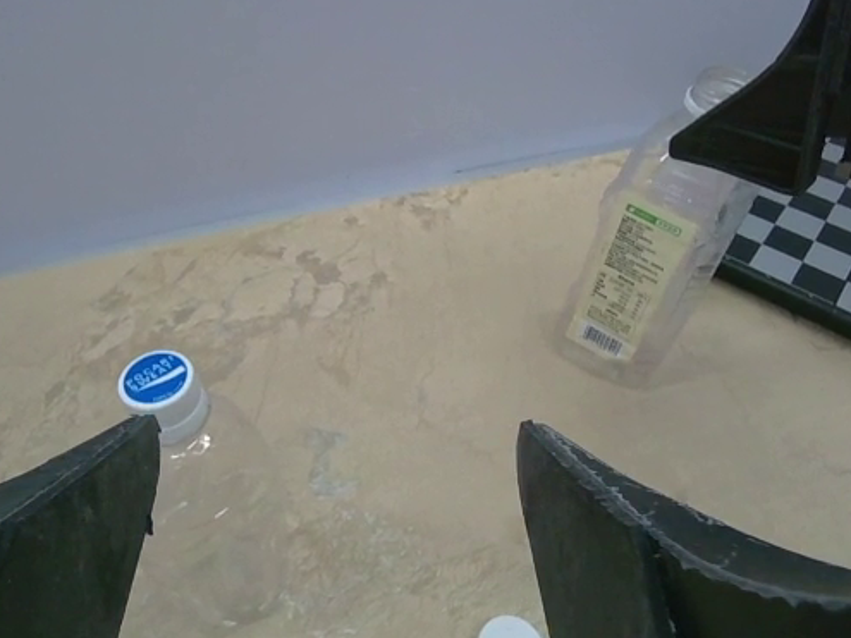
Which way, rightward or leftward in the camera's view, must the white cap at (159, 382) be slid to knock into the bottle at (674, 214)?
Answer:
Rightward
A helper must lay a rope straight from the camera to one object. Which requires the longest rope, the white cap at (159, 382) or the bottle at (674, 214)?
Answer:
The bottle
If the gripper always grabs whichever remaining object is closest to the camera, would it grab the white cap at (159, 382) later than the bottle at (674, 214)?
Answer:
No
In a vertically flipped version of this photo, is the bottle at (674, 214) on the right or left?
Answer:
Right
